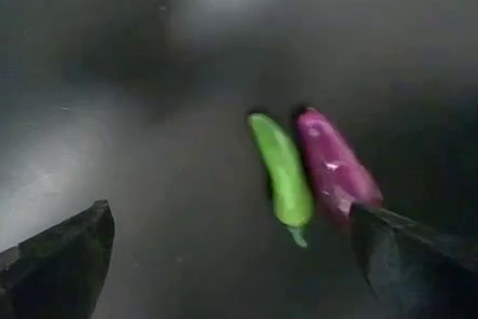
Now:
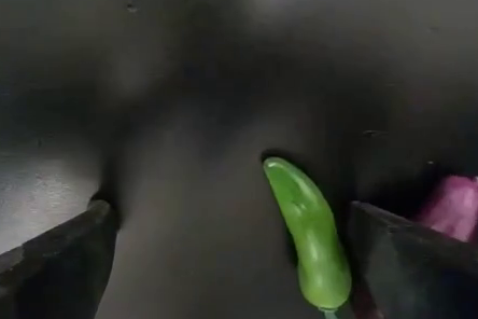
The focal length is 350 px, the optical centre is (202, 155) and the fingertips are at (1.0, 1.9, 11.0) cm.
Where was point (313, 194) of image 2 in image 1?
[284, 139]
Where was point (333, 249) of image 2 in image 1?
[298, 180]
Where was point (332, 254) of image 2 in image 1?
[297, 184]
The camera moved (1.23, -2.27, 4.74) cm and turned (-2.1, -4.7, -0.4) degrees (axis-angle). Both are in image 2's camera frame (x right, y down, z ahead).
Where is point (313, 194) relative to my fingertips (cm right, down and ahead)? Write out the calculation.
In image 1: (284, 139)
Lens distortion: small
Corrected for the turn = (284, 139) rotated by (2.1, 4.7, 0.4) degrees = (315, 126)
Shift in y = 126 - 194 = -68 px
Pixels from centre = 126 - 155 = -29 px
Depth = (focal length * move down - pixels from centre * move ahead) / shift = (350 * (-2.27) - (-29) * 4.74) / (-68) = (-794.5 - (-137.46)) / (-68) = -657.04 / (-68) = 9.7 cm
Right of the camera = (x - centre x) * depth / focal length = (313 - 202) * 9.7 / 350 = 3.1 cm
Down from the camera = (y - centre y) * depth / focal length = (194 - 155) * 9.7 / 350 = 1.1 cm
From the fingertips = (right, down, depth) - fingertips = (3.1, 1.1, 9.7) - (1.0, 1.9, 11.0) = (2.1, -0.8, -1.3) cm
Would the fingertips close on that exact spot? maybe
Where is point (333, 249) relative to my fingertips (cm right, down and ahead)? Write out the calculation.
In image 1: (298, 180)
Lens distortion: small
Corrected for the turn = (298, 180) rotated by (2.1, 4.7, 0.4) degrees = (329, 168)
Shift in y = 168 - 249 = -81 px
Pixels from centre = 168 - 155 = 13 px
Depth = (focal length * move down - pixels from centre * move ahead) / shift = (350 * (-2.27) - 13 * 4.74) / (-81) = (-794.5 - 61.62) / (-81) = -856.12 / (-81) = 10.6 cm
Right of the camera = (x - centre x) * depth / focal length = (333 - 202) * 10.6 / 350 = 4.0 cm
Down from the camera = (y - centre y) * depth / focal length = (249 - 155) * 10.6 / 350 = 2.8 cm
From the fingertips = (right, down, depth) - fingertips = (4.0, 2.8, 10.6) - (1.0, 1.9, 11.0) = (3.0, 0.9, -0.4) cm
Would the fingertips close on that exact spot? maybe
